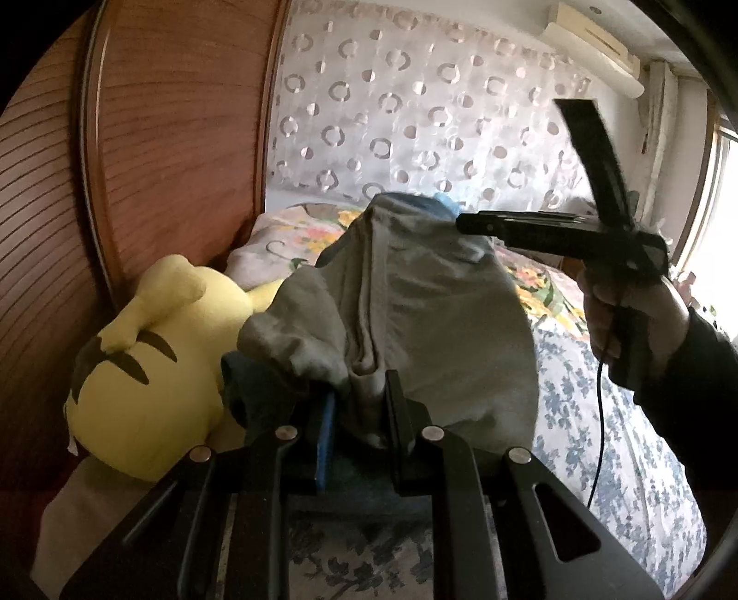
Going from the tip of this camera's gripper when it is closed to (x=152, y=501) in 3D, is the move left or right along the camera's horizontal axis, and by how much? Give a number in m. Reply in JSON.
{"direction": "left", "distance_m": 0.050}

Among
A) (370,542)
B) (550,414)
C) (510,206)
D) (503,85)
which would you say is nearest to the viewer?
(370,542)

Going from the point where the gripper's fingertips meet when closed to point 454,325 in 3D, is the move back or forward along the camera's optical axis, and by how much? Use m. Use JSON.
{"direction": "forward", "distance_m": 0.021}

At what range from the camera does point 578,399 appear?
0.243 meters

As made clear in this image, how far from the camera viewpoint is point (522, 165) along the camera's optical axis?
1.468 meters

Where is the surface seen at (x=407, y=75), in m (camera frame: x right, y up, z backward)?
(0.273, 1.407, -1.268)

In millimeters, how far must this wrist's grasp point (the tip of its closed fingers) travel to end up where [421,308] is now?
59

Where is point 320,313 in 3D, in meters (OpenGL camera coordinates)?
(-0.019, -0.001, -0.137)

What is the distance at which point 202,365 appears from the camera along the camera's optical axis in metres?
0.314

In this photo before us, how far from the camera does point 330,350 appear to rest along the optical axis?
115 millimetres

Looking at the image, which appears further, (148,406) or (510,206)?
(510,206)

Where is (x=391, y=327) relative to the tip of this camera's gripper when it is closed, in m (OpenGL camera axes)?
(0.016, 0.026, -0.020)

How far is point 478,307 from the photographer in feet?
0.527

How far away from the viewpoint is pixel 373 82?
51.91 inches

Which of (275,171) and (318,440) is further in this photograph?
(275,171)

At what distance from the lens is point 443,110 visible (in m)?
1.372

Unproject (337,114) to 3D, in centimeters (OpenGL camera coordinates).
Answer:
(-14.5, 122.3, -147.0)

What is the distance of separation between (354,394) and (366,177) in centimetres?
182.9

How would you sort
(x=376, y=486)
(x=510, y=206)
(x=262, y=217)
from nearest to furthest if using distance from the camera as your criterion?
1. (x=376, y=486)
2. (x=262, y=217)
3. (x=510, y=206)

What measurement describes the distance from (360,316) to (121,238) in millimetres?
515

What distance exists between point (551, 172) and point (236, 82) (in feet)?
6.117

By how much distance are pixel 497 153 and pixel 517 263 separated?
0.870m

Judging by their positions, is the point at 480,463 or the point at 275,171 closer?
the point at 480,463

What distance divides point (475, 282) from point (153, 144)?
1.980 feet

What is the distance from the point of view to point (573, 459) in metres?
0.184

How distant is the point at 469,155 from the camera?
4.994ft

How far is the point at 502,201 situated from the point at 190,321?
1905mm
